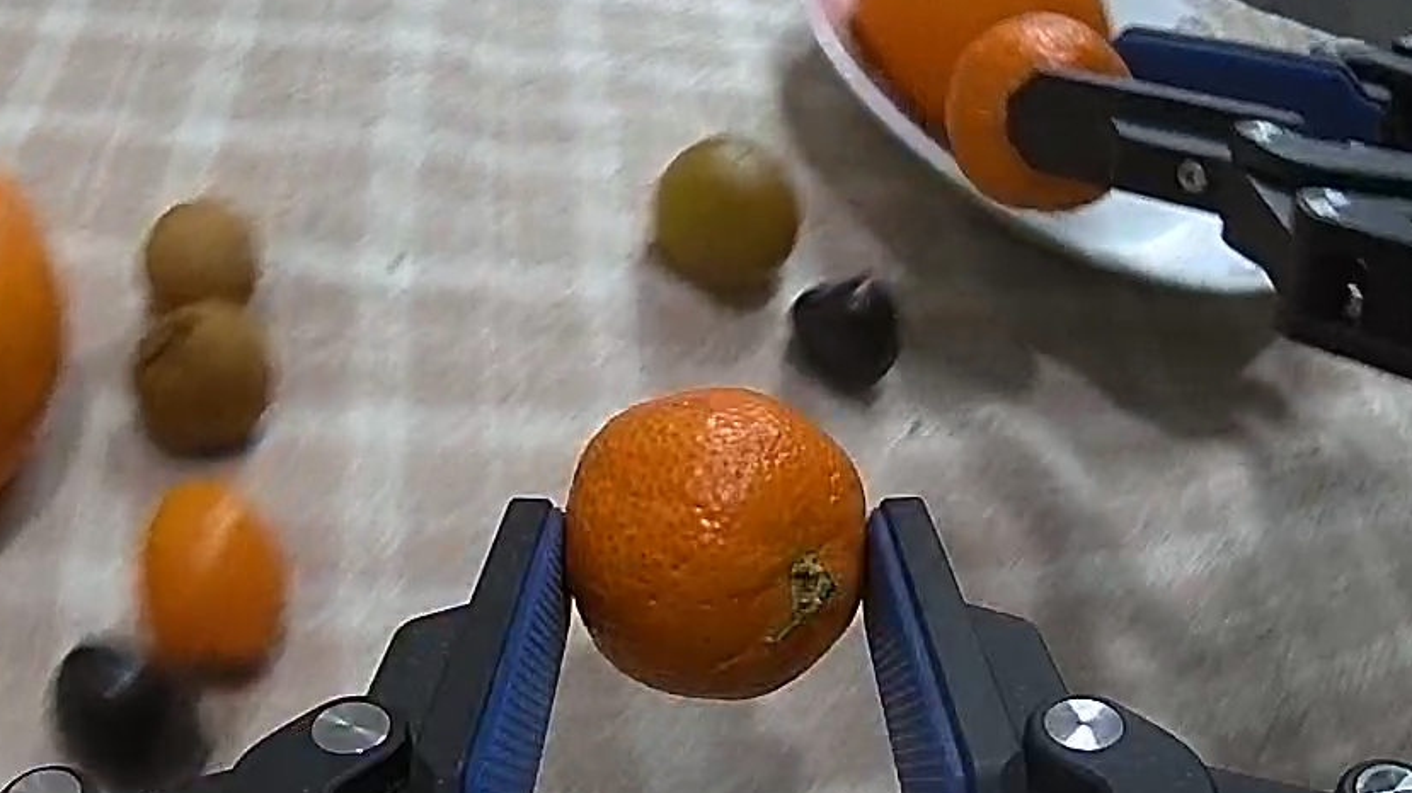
1. Is the kumquat near <212, 572> positioned on the right or on the left of the small mandarin near <712, 538>, as seen in the image?
left
2. Is the width of the greenish fruit near <726, 211> under 2 cm? Write 1 for yes and 0 for no.
0
3. To bring the kumquat near <212, 572> to the greenish fruit near <726, 211>, should the robot move it toward the left or the right side of the image?
right
4. width of the small mandarin near <712, 538> more than 2 cm? Write 1 for yes and 0 for no.
1
5. Is the greenish fruit near <726, 211> farther from the camera than the small mandarin near <712, 538>? Answer farther if so, closer if not.
farther
6. Which direction on screen, down or up, brings the small mandarin near <712, 538> to the greenish fruit near <726, 211>?
up
